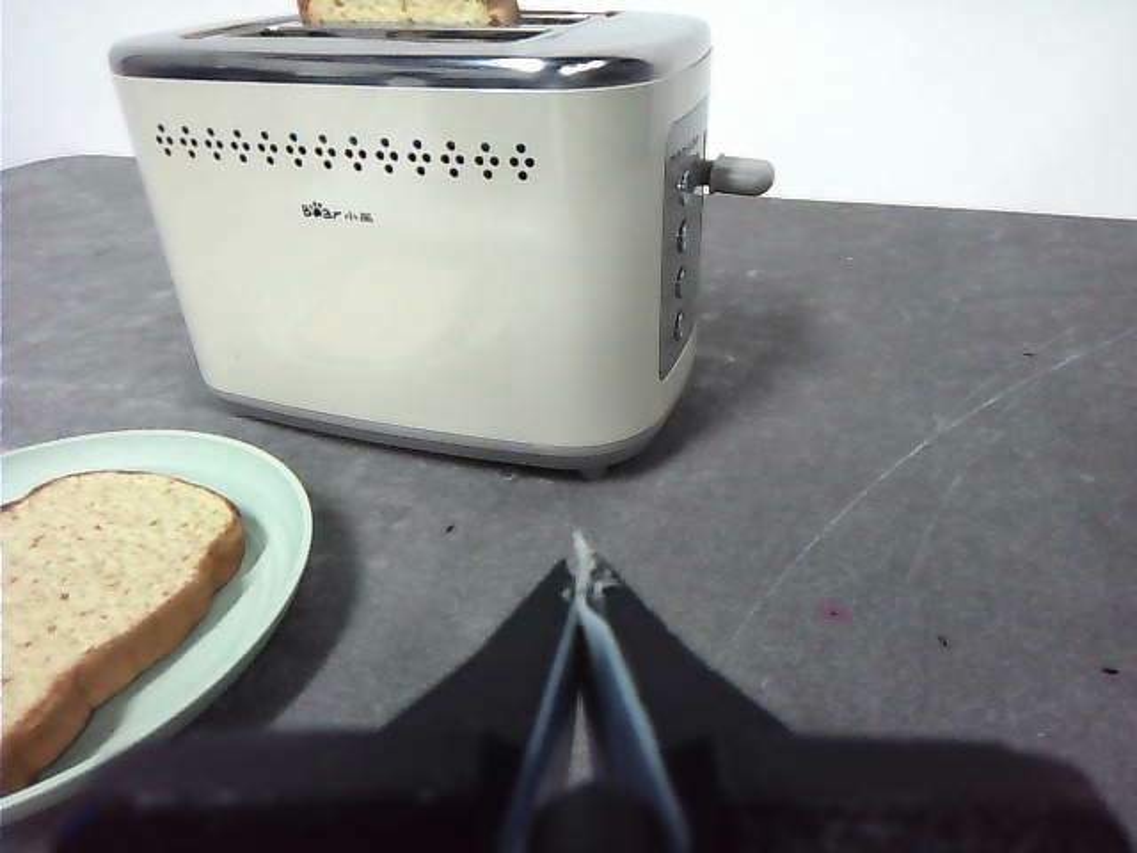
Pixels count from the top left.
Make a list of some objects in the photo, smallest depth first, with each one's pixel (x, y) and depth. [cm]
1. bread slice: [107, 573], 28.9 cm
2. cream toaster: [459, 240], 30.9 cm
3. light green plate: [274, 507], 33.3 cm

